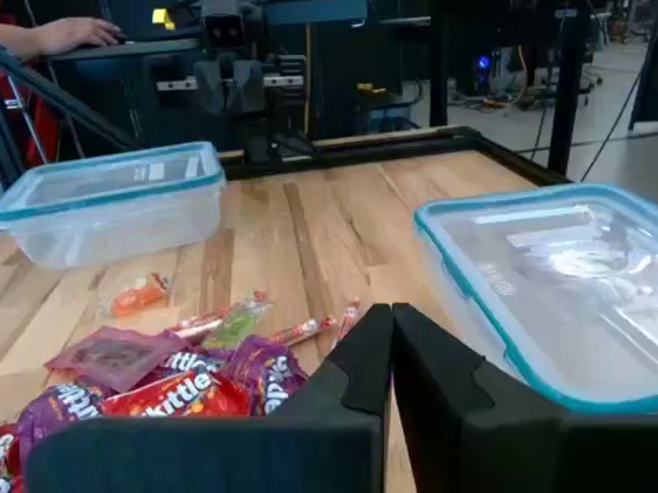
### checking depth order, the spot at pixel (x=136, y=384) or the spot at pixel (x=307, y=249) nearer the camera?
the spot at pixel (x=136, y=384)

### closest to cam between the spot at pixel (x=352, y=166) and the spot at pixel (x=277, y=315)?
the spot at pixel (x=277, y=315)

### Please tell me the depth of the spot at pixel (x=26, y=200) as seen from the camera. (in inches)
18.9in

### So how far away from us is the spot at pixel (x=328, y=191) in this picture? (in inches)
25.7in

